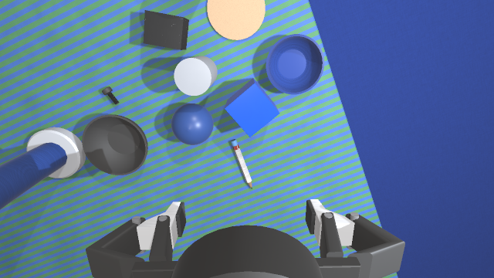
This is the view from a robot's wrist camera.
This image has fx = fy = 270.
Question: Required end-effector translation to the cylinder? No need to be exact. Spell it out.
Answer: left six centimetres / up six centimetres / forward twenty-two centimetres

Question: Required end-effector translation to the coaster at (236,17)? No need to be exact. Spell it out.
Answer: left one centimetre / up fourteen centimetres / forward thirty centimetres

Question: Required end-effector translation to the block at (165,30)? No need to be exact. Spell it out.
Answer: left eleven centimetres / up twelve centimetres / forward twenty-six centimetres

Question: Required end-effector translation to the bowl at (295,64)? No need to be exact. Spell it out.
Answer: right eight centimetres / up seven centimetres / forward thirty centimetres

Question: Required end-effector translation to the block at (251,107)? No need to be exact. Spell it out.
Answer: right one centimetre / up two centimetres / forward twenty-three centimetres

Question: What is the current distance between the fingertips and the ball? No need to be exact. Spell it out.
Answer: twenty-five centimetres

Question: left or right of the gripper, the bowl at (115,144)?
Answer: left

